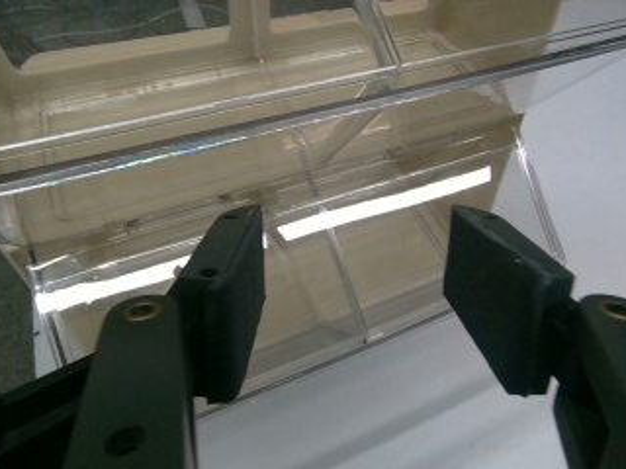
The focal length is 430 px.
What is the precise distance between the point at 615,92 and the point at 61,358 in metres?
0.578

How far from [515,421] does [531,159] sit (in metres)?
0.247

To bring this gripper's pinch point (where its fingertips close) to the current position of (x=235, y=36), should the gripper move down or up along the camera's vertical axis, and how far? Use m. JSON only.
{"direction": "up", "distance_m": 0.116}

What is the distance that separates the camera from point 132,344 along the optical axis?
0.066 meters

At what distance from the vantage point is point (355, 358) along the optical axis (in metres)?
0.282

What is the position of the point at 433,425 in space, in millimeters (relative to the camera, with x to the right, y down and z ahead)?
(75, 119, 261)

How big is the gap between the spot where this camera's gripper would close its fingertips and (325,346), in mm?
107

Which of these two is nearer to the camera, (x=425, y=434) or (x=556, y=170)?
(x=425, y=434)

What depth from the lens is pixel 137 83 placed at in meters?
0.225

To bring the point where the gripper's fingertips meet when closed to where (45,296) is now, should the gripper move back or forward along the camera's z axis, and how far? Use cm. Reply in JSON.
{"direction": "forward", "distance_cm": 6.4}

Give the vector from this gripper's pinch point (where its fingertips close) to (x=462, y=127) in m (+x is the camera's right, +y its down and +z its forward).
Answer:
(0.071, -0.068, 0.125)

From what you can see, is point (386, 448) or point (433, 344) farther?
point (433, 344)

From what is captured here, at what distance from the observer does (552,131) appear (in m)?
0.423

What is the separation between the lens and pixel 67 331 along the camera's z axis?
179 mm

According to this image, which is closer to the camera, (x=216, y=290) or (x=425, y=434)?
(x=216, y=290)

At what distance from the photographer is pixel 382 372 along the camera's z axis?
27.8 centimetres

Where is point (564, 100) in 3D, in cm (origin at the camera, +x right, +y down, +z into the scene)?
(27.6, -14.7, 45.3)

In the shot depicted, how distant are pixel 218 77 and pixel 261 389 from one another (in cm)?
16.3

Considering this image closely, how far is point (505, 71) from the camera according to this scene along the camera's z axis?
13.4 cm

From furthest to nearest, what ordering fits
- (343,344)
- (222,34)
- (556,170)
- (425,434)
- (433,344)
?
(556,170) > (433,344) > (425,434) > (222,34) > (343,344)

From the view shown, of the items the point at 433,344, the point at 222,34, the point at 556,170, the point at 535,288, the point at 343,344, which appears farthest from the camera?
the point at 556,170

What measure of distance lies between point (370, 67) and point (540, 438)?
254mm

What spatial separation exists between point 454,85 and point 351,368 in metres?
0.201

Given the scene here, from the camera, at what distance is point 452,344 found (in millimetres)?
291

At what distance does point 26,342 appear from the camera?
94.0 centimetres

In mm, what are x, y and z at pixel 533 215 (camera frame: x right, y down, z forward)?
(135, -11, 253)

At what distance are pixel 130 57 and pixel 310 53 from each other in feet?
0.323
